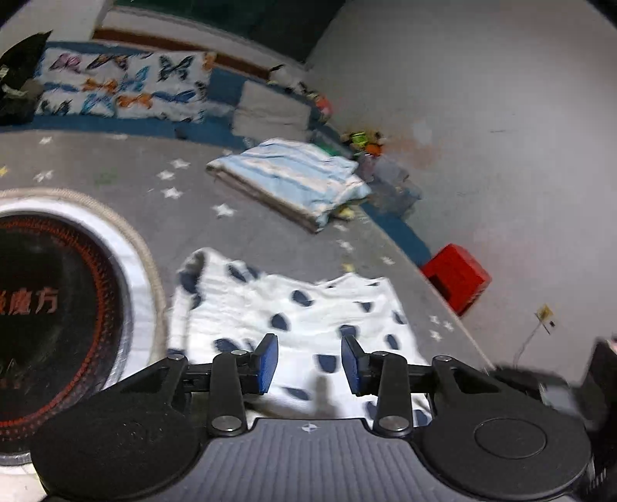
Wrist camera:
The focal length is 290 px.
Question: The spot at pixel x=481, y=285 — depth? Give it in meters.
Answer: About 1.300 meters.

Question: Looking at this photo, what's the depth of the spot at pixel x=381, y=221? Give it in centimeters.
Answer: About 167.7 centimeters.

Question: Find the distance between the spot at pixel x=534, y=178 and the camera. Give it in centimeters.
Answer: About 123.7 centimeters.

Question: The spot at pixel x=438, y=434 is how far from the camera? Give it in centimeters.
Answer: About 5.3 centimeters.

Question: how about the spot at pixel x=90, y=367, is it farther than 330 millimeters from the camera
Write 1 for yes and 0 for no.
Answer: 0

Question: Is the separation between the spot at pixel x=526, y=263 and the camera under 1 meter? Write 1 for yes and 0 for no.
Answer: 0

